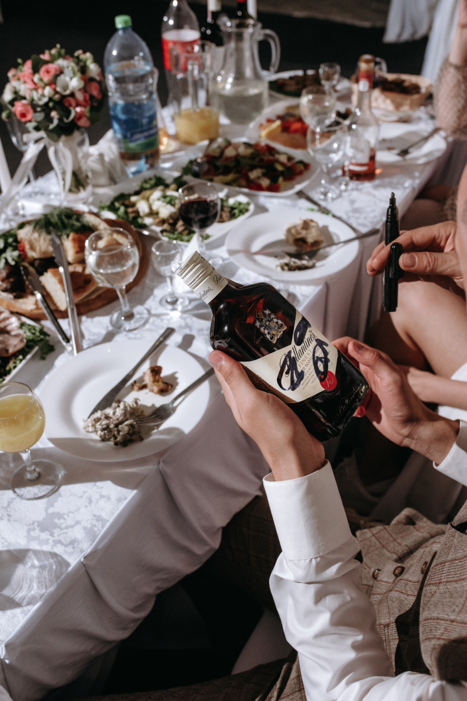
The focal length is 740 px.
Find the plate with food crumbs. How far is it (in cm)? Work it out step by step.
Location: (129, 404)
Edges: (46, 415), (213, 383)
Apparent size = sqrt((213 - 46)^2 + (415 - 383)^2) = 170 px
Real size: about 22.8 cm
Distance = focal length * real size / apparent size = 740 * 22.8 / 170 = 99.2 cm
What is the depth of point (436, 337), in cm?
126.0
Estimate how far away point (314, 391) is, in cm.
85.8
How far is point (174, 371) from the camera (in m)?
1.035
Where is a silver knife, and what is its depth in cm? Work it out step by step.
Location: (69, 291)
Edges: (54, 231), (78, 352)
Apparent size = sqrt((78 - 54)^2 + (352 - 231)^2) = 123 px
Real size: about 19.2 cm
Distance = focal length * real size / apparent size = 740 * 19.2 / 123 = 115.5 cm
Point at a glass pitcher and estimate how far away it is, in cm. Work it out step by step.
Location: (244, 71)
Edges: (235, 123), (251, 19)
Apparent size = sqrt((251 - 235)^2 + (123 - 19)^2) = 105 px
Real size: about 24.8 cm
Distance = focal length * real size / apparent size = 740 * 24.8 / 105 = 174.8 cm
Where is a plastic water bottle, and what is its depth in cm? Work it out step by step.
Location: (131, 97)
Edges: (122, 15), (140, 172)
Apparent size = sqrt((140 - 122)^2 + (172 - 15)^2) = 158 px
Real size: about 33.0 cm
Distance = focal length * real size / apparent size = 740 * 33.0 / 158 = 154.6 cm
